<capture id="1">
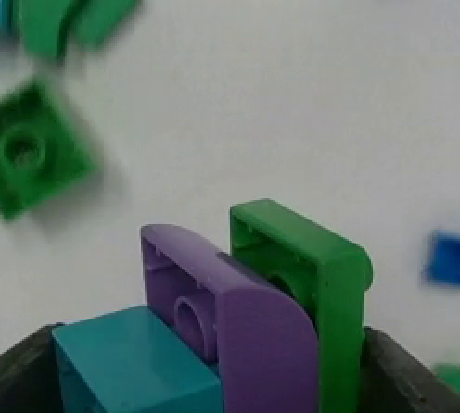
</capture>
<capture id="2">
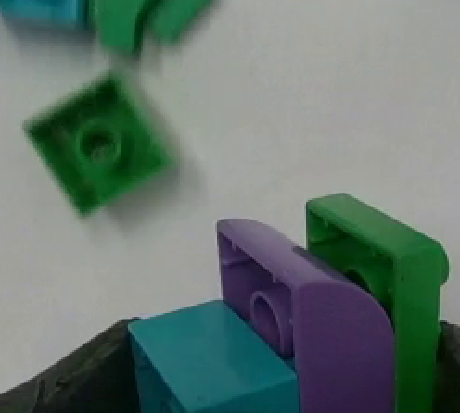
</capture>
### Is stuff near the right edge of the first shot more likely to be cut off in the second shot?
yes

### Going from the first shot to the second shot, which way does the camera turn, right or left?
left

